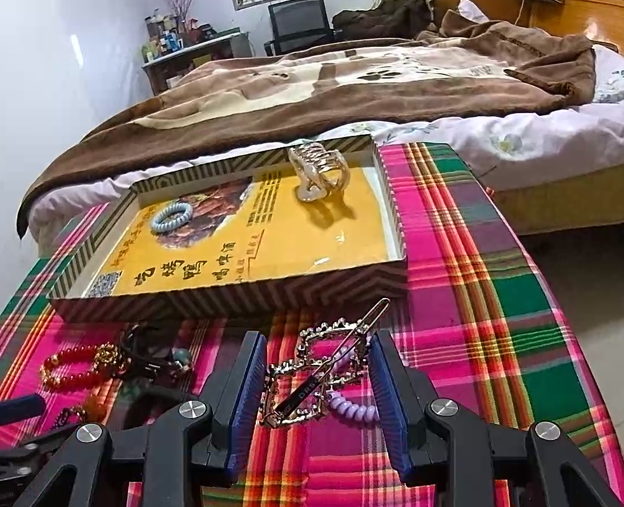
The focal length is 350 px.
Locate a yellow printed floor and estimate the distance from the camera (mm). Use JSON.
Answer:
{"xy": [298, 238], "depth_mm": 312}

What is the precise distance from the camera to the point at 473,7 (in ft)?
4.752

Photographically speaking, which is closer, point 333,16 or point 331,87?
point 331,87

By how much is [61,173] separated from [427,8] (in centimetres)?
250.7

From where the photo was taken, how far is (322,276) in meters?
0.223

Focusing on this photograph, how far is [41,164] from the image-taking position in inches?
51.00

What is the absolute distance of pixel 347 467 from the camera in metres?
0.155

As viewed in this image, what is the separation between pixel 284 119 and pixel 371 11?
2.004m

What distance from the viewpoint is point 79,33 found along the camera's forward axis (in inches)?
56.61

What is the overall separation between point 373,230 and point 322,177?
0.066m

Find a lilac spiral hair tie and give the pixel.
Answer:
[354, 407]

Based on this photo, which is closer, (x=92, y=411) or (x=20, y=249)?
(x=92, y=411)

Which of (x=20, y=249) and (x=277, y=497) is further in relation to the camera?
(x=20, y=249)

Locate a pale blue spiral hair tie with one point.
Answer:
(172, 216)

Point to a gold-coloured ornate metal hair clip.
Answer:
(317, 370)

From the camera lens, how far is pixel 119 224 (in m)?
0.398

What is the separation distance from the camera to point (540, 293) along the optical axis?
0.210 meters

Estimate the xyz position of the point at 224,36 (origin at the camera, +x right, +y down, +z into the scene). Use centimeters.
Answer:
(-62.1, -153.6, 209.9)

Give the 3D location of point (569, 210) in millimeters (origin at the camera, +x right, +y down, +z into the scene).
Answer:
(549, -91, 600)

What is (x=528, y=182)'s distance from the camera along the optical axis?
0.571m

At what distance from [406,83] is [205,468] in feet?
3.269
